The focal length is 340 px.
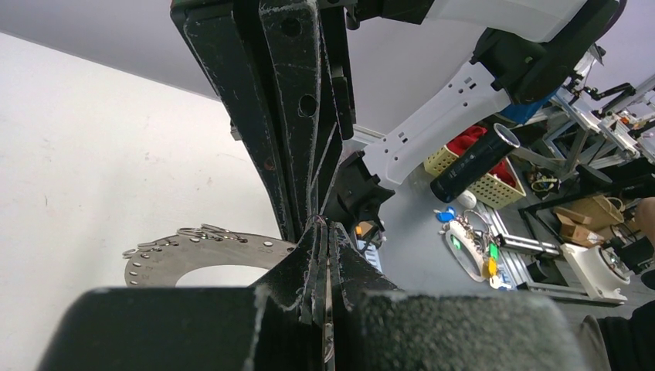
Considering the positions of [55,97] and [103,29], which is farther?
[103,29]

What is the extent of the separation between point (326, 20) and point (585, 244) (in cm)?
362.3

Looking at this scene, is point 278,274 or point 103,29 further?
point 103,29

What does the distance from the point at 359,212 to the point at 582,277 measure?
717 millimetres

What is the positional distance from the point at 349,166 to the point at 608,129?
3.19 metres

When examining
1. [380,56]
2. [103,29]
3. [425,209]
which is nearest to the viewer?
[103,29]

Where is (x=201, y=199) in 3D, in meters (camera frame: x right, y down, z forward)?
(-0.190, 0.016, 0.487)

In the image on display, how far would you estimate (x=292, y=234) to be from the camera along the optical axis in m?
0.17

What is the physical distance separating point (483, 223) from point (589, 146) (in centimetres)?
313.7

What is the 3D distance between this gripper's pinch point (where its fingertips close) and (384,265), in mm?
461

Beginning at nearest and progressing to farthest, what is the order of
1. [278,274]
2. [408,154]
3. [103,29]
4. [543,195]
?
[278,274] < [408,154] < [103,29] < [543,195]

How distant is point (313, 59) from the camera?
5.39 inches

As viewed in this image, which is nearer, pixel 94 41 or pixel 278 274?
pixel 278 274

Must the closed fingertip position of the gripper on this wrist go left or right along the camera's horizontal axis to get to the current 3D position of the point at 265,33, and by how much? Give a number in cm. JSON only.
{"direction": "left", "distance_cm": 2.5}

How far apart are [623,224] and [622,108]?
121.0cm

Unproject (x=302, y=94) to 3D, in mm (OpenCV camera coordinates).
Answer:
(-12, -40, 143)

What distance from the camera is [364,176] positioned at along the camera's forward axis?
1.624ft

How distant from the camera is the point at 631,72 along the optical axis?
2.38 meters

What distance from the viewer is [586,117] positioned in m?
2.58

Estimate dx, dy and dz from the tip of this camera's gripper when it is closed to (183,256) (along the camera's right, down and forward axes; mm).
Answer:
(-81, 20, 37)

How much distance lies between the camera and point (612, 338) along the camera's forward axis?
880mm

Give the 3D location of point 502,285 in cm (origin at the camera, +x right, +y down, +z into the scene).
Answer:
(36.3, 20.5, 70.7)

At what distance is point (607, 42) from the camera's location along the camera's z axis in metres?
2.31

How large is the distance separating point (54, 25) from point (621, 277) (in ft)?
4.22

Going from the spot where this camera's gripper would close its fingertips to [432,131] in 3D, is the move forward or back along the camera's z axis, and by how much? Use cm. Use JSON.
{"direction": "forward", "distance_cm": 28.9}

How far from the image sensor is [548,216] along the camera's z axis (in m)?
3.16

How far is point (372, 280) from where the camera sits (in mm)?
82
